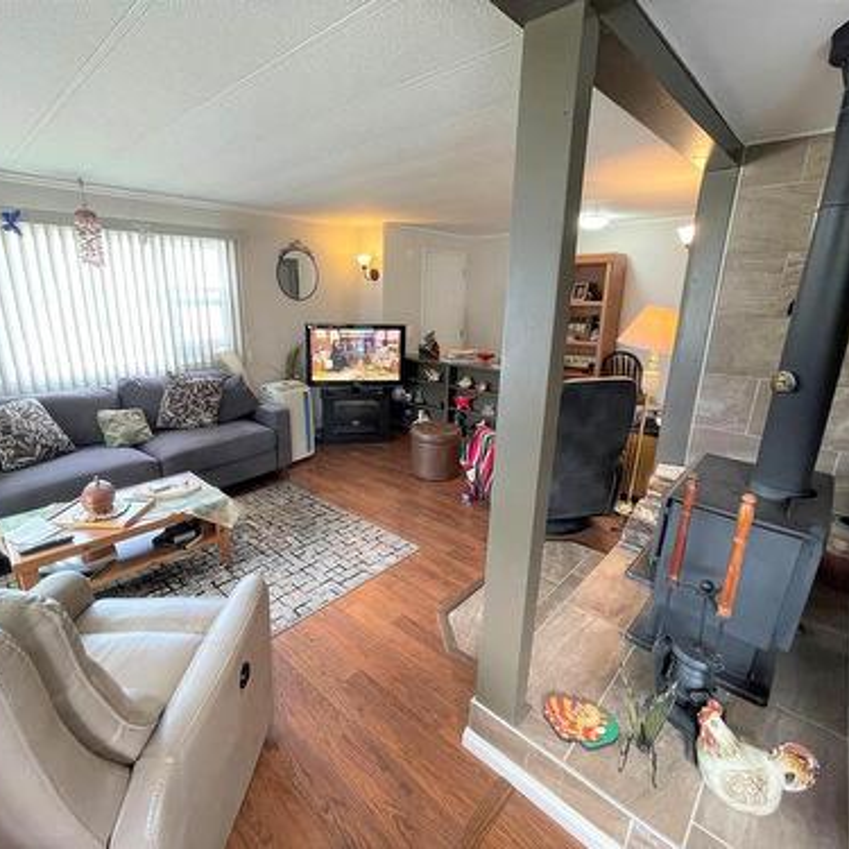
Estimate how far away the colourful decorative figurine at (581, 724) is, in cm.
142.8
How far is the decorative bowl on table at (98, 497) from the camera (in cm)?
216.2
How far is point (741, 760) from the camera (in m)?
1.221
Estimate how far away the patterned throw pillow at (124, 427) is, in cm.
317.4
